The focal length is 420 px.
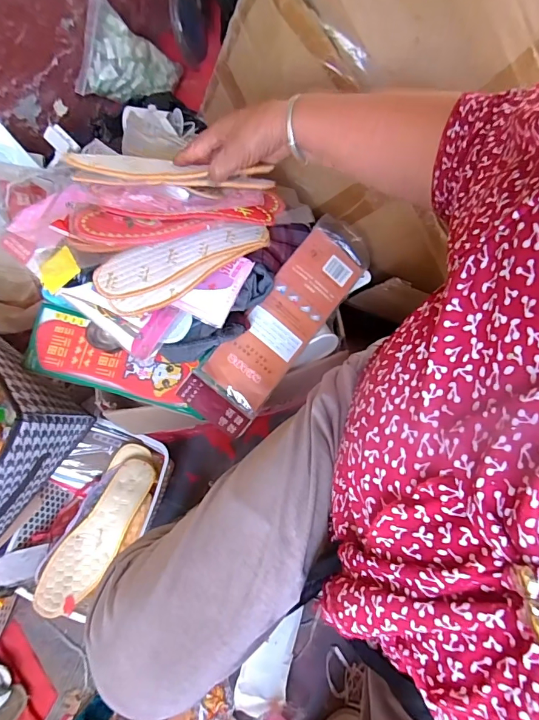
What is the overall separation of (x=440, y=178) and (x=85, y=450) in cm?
68.3

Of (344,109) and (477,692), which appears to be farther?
(344,109)

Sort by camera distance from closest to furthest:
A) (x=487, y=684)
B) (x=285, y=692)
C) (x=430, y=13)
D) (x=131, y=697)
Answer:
1. (x=487, y=684)
2. (x=131, y=697)
3. (x=430, y=13)
4. (x=285, y=692)

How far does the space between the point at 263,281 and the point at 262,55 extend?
0.294 meters

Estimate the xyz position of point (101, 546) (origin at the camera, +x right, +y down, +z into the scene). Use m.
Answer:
(-0.275, 0.306, 0.679)

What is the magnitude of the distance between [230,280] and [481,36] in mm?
410

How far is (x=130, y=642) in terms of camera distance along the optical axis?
29.9 centimetres

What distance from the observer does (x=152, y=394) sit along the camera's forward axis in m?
0.567

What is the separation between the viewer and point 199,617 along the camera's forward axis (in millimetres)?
310

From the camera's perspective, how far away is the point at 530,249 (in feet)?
0.632

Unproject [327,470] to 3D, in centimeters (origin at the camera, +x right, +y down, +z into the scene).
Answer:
(5.2, 10.0, 37.0)

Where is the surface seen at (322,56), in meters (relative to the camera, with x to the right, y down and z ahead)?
(0.063, -0.356, 0.503)

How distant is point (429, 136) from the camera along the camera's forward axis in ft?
1.249

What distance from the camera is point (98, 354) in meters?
0.586

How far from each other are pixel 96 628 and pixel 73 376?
349mm

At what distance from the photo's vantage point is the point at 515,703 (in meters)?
0.172

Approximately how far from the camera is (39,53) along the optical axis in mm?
992

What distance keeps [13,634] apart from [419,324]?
0.868 metres

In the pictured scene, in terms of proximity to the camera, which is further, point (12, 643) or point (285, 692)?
point (12, 643)

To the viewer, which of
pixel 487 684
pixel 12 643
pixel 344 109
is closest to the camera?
pixel 487 684

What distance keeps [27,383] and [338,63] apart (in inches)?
22.16

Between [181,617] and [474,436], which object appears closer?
[474,436]

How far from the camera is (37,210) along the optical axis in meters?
0.577
